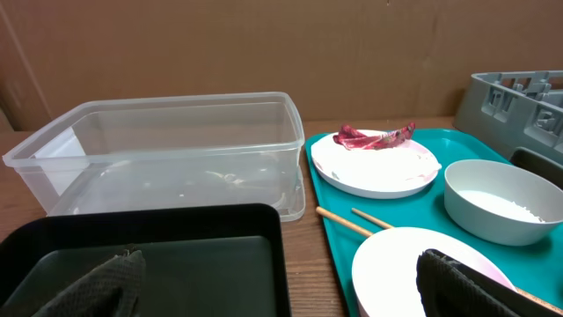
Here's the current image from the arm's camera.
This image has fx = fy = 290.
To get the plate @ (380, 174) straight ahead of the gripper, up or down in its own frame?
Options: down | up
down

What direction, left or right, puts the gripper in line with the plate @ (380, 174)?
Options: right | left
right

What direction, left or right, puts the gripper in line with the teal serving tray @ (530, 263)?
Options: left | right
right

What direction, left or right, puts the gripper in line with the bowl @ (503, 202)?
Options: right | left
right

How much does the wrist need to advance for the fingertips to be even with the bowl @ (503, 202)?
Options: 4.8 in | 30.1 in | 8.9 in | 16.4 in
8.9 in

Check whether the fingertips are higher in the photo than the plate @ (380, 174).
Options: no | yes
no

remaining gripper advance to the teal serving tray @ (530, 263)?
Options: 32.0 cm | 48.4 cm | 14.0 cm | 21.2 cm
14.0 cm

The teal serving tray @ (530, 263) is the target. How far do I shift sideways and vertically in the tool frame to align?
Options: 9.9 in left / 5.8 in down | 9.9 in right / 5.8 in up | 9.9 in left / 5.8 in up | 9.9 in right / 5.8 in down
9.9 in right / 5.8 in down

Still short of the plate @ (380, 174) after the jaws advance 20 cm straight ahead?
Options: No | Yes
Yes

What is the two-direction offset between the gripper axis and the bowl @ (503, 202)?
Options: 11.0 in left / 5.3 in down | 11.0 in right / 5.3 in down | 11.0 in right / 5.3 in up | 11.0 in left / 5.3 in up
11.0 in right / 5.3 in down

